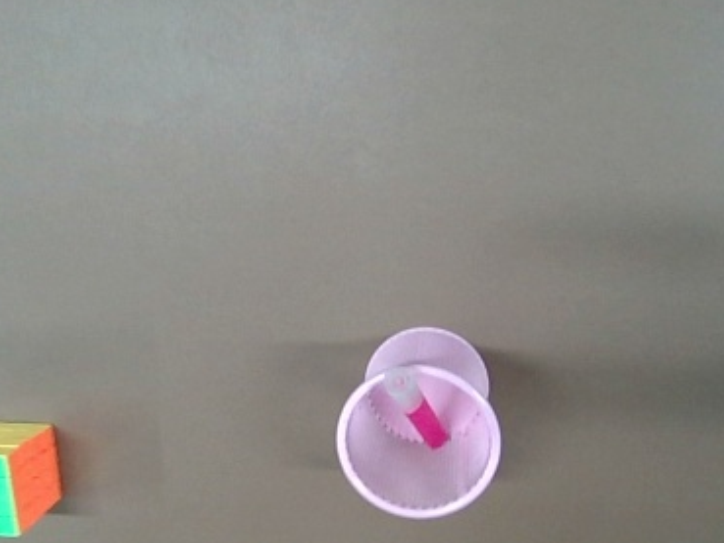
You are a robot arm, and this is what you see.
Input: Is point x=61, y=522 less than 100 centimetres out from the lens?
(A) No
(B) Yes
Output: B
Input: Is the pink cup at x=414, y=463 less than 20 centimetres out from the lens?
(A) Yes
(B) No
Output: B
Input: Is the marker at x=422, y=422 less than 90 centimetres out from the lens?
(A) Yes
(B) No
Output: A
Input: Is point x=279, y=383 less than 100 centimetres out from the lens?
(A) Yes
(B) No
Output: A
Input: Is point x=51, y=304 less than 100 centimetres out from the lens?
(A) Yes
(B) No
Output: A
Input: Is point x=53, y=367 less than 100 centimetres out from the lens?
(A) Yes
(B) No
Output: A
